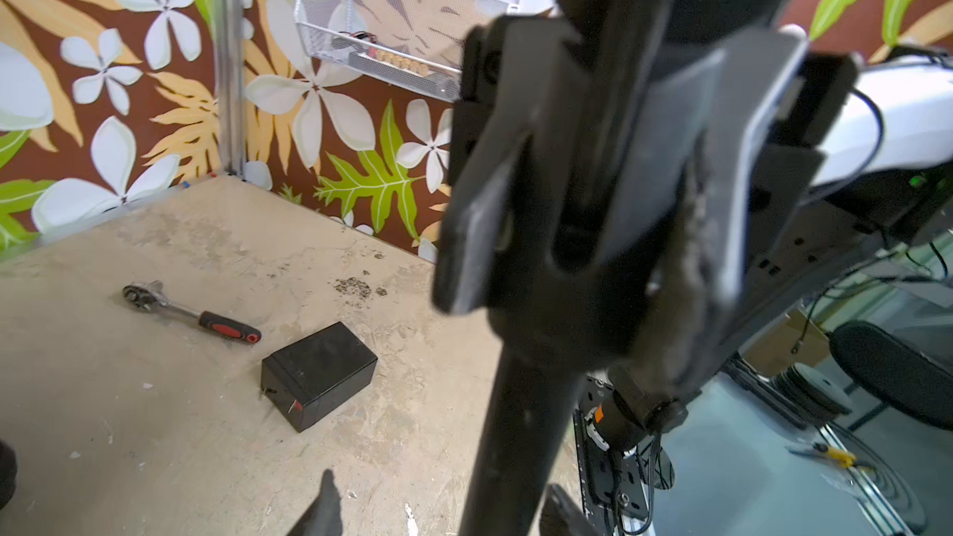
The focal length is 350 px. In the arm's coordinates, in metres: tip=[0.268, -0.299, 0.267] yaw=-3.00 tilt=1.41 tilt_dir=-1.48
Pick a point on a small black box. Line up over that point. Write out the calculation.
Small black box: at (319, 373)
Where the gripper would land: (446, 506)
Offset right in the image ≈ -0.074 m
Offset up in the image ≈ 0.210 m
Image right, in the arm's axes = (cos(yaw), sin(yaw)) = (cos(-3.00), sin(-3.00)) = (-0.990, -0.141)
Image up, in the arm's axes = (-sin(yaw), cos(yaw)) = (0.141, -0.990)
Move = offset right · image right + offset up · image up = -0.074 · (-0.990, -0.141) + 0.210 · (0.141, -0.990) = (0.103, -0.197) m
Goal = tip + move = (0.268, -0.299) + (0.103, -0.197) = (0.371, -0.496) m
Length of the move = √(0.103² + (-0.197)²) = 0.222 m
Lined up to begin with (within 0.02 m)? 0.222 ≥ 0.02, so no
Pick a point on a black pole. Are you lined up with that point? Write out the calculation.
Black pole: at (507, 460)
Where the gripper would land: (446, 506)
Offset right in the image ≈ 0.002 m
Offset up in the image ≈ -0.006 m (measured in the arm's xy plane; from this camera angle, the point appears above the landing spot)
Image right, in the arm's axes = (cos(yaw), sin(yaw)) = (cos(-3.00), sin(-3.00)) = (-0.990, -0.141)
Image up, in the arm's axes = (-sin(yaw), cos(yaw)) = (0.141, -0.990)
Move = offset right · image right + offset up · image up = 0.002 · (-0.990, -0.141) + (-0.006) · (0.141, -0.990) = (-0.003, 0.006) m
Goal = tip + move = (0.268, -0.299) + (-0.003, 0.006) = (0.265, -0.293) m
Length of the move = √((-0.003)² + 0.006²) = 0.007 m
Lined up (within 0.02 m)? 0.007 < 0.02, so yes
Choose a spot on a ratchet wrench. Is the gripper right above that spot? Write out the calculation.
Ratchet wrench: at (191, 314)
Where the gripper would land: (446, 506)
Offset right in the image ≈ -0.234 m
Offset up in the image ≈ 0.277 m
Image right, in the arm's axes = (cos(yaw), sin(yaw)) = (cos(-3.00), sin(-3.00)) = (-0.990, -0.141)
Image up, in the arm's axes = (-sin(yaw), cos(yaw)) = (0.141, -0.990)
Move = offset right · image right + offset up · image up = -0.234 · (-0.990, -0.141) + 0.277 · (0.141, -0.990) = (0.271, -0.241) m
Goal = tip + move = (0.268, -0.299) + (0.271, -0.241) = (0.539, -0.540) m
Length of the move = √(0.271² + (-0.241)²) = 0.363 m
Lined up (within 0.02 m)? 0.363 ≥ 0.02, so no
